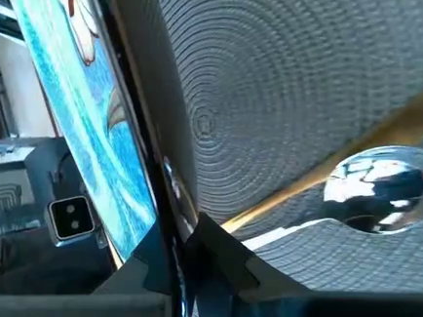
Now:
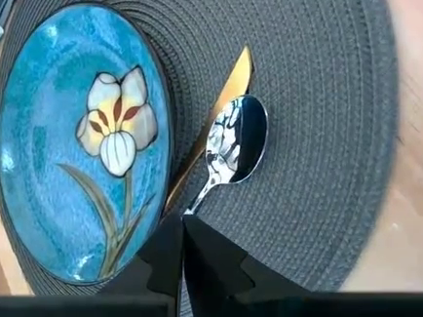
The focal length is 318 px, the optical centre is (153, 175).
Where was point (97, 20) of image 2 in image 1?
out of view
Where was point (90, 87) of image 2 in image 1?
out of view
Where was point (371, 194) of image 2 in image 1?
out of view
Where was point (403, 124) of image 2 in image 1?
out of view
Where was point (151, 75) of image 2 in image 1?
out of view
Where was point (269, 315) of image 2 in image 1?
on the gripper
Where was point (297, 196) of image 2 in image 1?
out of view
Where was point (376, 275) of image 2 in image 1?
out of view
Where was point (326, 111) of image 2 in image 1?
out of view
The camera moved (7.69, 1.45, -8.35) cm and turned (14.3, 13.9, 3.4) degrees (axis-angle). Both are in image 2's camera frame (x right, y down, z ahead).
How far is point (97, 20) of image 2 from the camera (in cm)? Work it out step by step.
In image 1: out of view, so can't triangulate
Depth by eye ≈ 22.0 cm
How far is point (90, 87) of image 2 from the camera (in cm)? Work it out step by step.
In image 1: out of view, so can't triangulate
Depth by eye ≈ 24.5 cm
